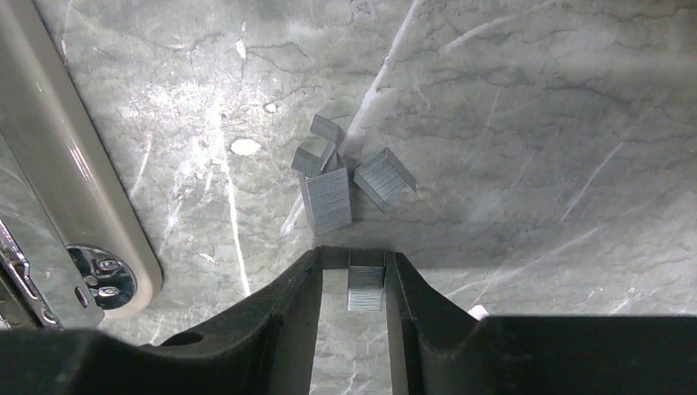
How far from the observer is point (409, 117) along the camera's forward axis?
125 mm

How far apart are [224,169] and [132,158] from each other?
2.8 cm

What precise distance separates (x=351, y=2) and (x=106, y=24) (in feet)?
0.212

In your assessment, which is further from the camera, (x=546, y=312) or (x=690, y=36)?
(x=546, y=312)

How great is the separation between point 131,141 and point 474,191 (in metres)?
0.107

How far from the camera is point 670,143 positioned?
126 millimetres

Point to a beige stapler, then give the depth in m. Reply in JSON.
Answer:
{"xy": [52, 159], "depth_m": 0.128}

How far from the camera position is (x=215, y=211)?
0.474ft

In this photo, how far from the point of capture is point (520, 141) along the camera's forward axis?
0.420 ft

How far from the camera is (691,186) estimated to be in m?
0.133

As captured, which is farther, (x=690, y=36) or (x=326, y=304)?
(x=326, y=304)

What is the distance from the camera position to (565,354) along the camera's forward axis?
0.032 m

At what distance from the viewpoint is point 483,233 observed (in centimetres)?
14.5

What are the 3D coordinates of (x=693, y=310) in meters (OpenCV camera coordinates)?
(0.137, 0.045, 0.161)

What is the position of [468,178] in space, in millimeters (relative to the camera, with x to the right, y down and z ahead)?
(38, -6, 135)

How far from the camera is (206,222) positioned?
0.481 ft

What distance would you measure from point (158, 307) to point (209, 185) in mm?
61

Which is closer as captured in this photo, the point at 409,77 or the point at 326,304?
the point at 409,77
